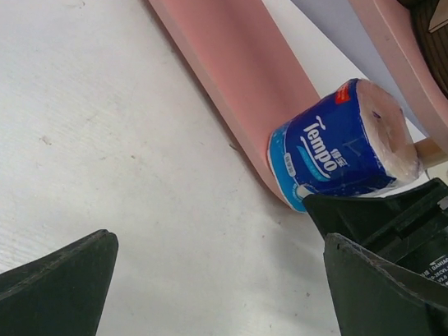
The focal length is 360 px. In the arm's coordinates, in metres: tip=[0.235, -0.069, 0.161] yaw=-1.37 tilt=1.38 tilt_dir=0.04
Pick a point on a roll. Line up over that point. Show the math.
Roll: at (342, 153)
Spot straight below the gripper: (93, 291)
Offset right in the image ≈ 0.155 m
Offset up in the image ≈ 0.121 m
Image right, in the arm's axes = (cos(yaw), sin(yaw)) = (cos(-1.37), sin(-1.37)) = (0.199, -0.980)
Image up, in the arm's axes = (-sin(yaw), cos(yaw)) = (0.980, 0.199)
Move = offset right * image right + offset up * image up = 0.155 * (0.199, -0.980) + 0.121 * (0.980, 0.199) = (0.149, -0.128) m
Goal = tip + move = (0.235, -0.069) + (0.149, -0.128) = (0.384, -0.197) m
Length of the move = sqrt(0.149^2 + (-0.128)^2) = 0.196 m
Already lined up (within 0.02 m)? 0.196 >= 0.02, so no
